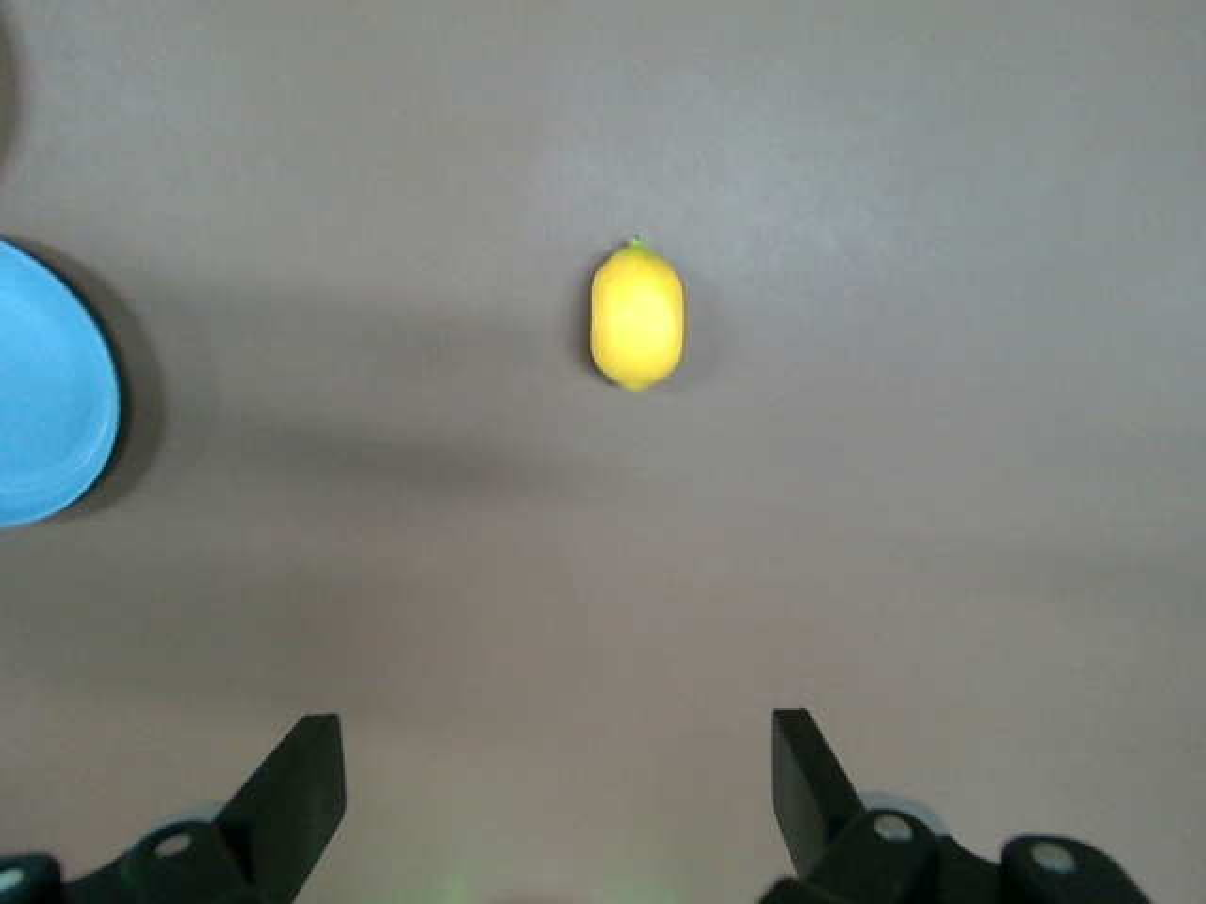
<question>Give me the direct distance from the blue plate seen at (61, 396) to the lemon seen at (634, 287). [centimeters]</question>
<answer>Estimated: 39.0 cm.</answer>
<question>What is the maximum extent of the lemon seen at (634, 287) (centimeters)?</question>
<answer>Around 9.1 cm, longest side.</answer>
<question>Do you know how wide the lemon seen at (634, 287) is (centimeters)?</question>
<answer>About 5.4 cm.</answer>
